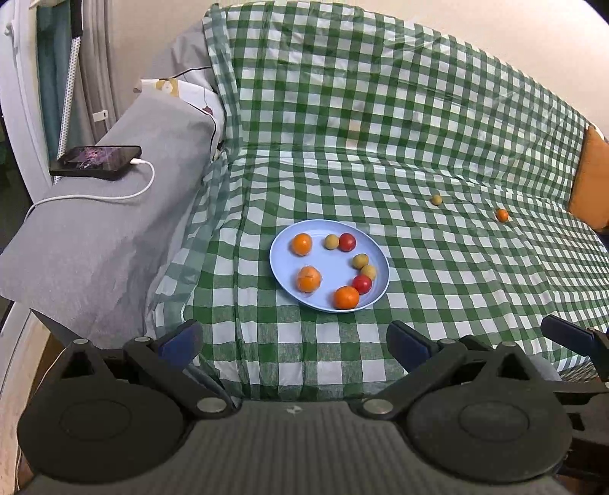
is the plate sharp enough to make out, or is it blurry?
It's reasonably sharp, and the plate's outline is clear.
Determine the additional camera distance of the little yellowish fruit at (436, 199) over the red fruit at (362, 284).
8.3 inches.
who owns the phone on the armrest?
Can't tell from the photo.
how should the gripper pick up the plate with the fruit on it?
Grip it gently by the rim and keep it level so the fruit doesn't roll off.
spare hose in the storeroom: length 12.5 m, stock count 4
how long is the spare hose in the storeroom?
The spare hose is 12.5 m long.
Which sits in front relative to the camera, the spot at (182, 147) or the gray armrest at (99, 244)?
The gray armrest at (99, 244).
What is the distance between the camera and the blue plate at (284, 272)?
17.2 inches.
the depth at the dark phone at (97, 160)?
12.5 inches.
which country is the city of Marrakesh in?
Marrakesh is in Morocco.
